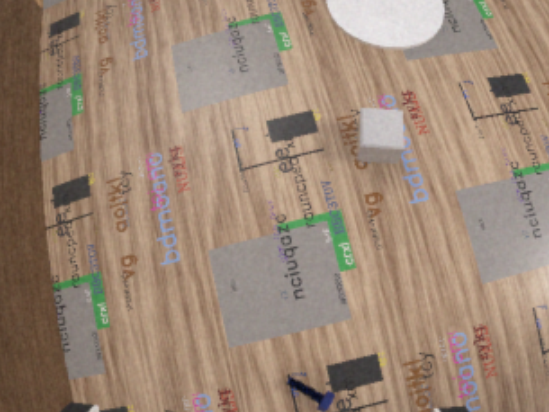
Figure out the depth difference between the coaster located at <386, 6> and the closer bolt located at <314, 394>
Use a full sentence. The difference in camera distance, the coaster located at <386, 6> minus the bolt located at <314, 394>, is 79 mm.
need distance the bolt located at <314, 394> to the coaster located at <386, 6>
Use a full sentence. From the bolt located at <314, 394> to the coaster located at <386, 6> it is 307 mm.
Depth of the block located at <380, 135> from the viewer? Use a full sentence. The estimated depth of the block located at <380, 135> from the camera is 288 mm.
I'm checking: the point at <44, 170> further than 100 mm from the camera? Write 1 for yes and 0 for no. 1
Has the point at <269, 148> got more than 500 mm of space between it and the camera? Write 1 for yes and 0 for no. 0
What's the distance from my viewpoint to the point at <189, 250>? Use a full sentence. In this image, the depth of the point at <189, 250> is roughly 310 mm.
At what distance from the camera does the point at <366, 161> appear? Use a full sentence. From where the picture was taken, the point at <366, 161> is about 312 mm away.
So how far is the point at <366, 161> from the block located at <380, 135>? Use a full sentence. Measured point to point, the point at <366, 161> and the block located at <380, 135> are 28 mm apart.
